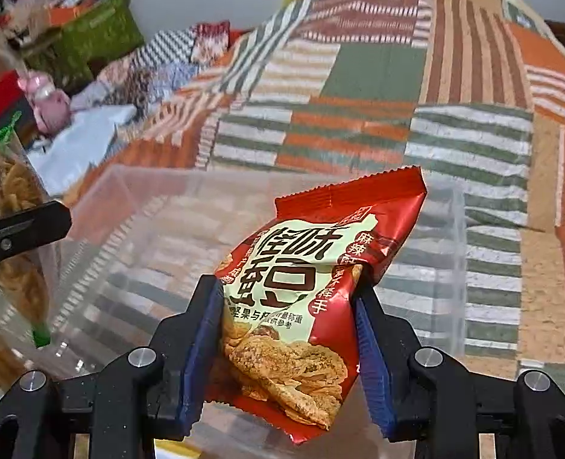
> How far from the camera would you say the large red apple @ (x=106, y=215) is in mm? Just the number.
Can't see any large red apple.
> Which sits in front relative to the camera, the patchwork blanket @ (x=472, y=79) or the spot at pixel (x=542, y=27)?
patchwork blanket @ (x=472, y=79)
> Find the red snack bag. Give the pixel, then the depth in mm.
(x=315, y=291), 109 mm
